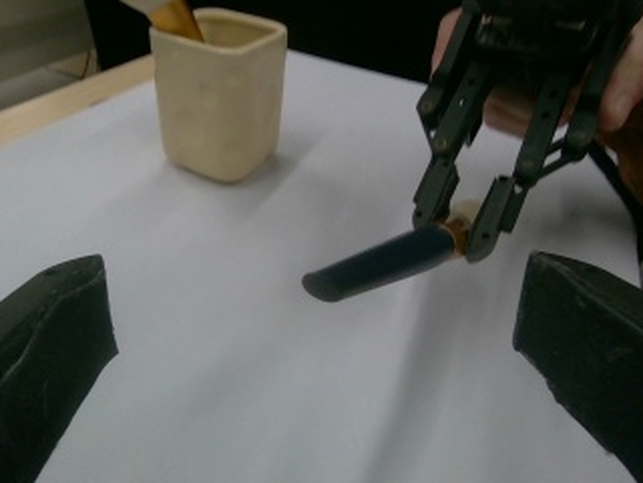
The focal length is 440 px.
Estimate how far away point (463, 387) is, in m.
0.23
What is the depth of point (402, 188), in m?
0.38
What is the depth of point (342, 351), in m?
0.25
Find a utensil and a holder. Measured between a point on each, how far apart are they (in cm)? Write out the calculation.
Utensil: pixel (382, 264), depth ≈ 16.6 cm
Holder: pixel (220, 95), depth ≈ 30.3 cm
Offset across the image ≈ 13.5 cm
Depth offset = 30.3 − 16.6 = 13.7 cm
Total distance = √(offset across the image² + depth offset²) = √(13.5² + 13.7²) = 19.2 cm
